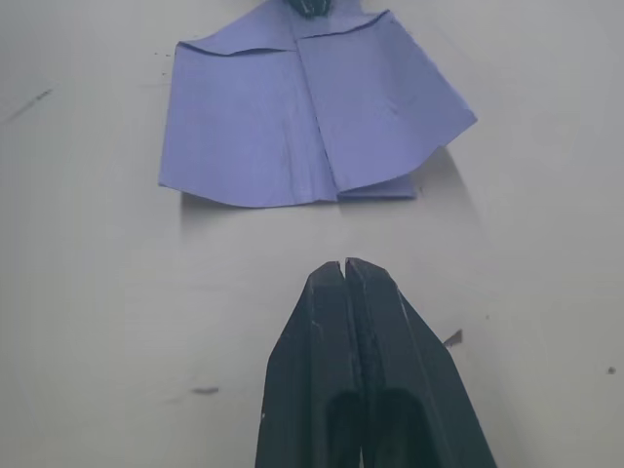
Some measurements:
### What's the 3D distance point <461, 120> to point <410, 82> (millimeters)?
29 millimeters

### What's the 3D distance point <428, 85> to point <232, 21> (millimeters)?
95 millimeters

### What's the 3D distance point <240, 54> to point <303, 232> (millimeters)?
86 millimeters

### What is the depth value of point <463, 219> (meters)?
0.125 meters

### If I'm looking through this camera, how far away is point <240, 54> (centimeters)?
15.6 centimeters

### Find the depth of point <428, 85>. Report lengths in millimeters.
131 millimeters

